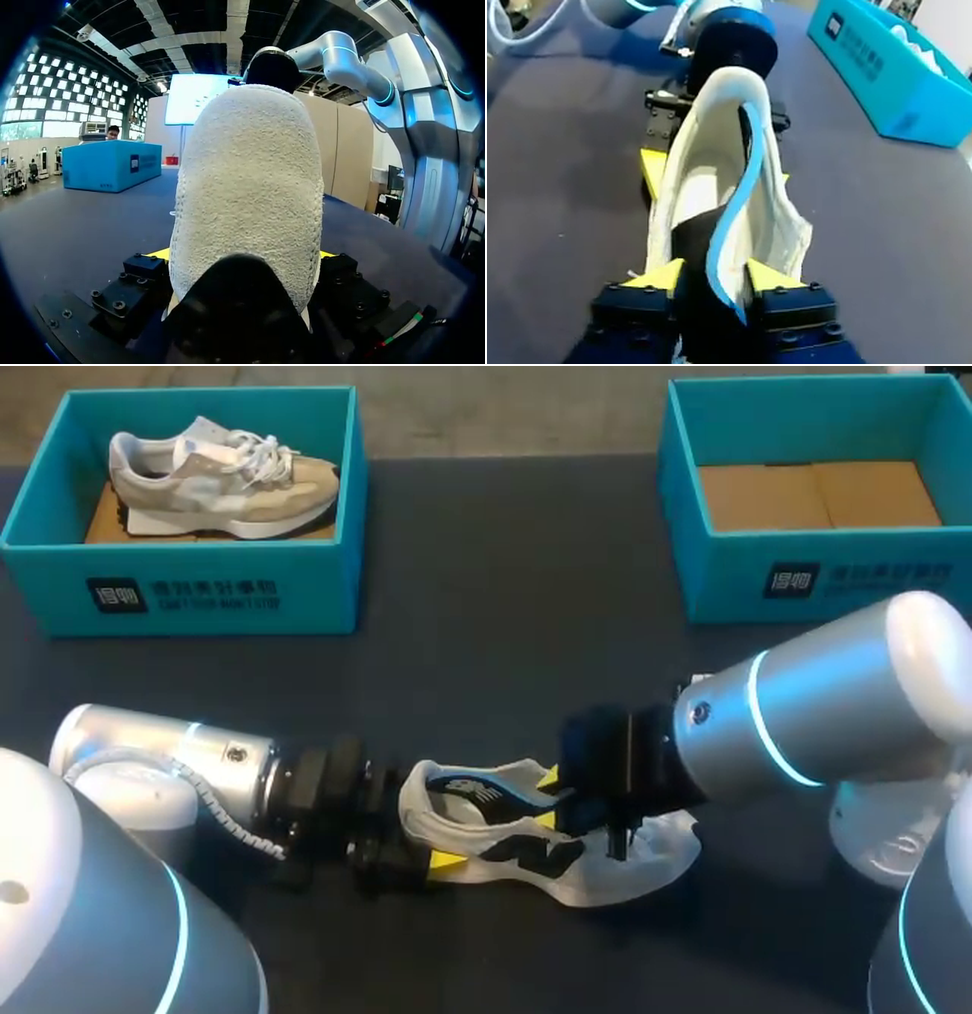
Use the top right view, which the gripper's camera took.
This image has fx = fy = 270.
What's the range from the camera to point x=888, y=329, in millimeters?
204 mm.

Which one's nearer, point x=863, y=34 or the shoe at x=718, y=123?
The shoe at x=718, y=123.

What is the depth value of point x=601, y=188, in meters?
0.223 m.

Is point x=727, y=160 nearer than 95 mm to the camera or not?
No.

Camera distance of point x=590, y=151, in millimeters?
241 mm.

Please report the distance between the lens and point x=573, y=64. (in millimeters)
313 mm.

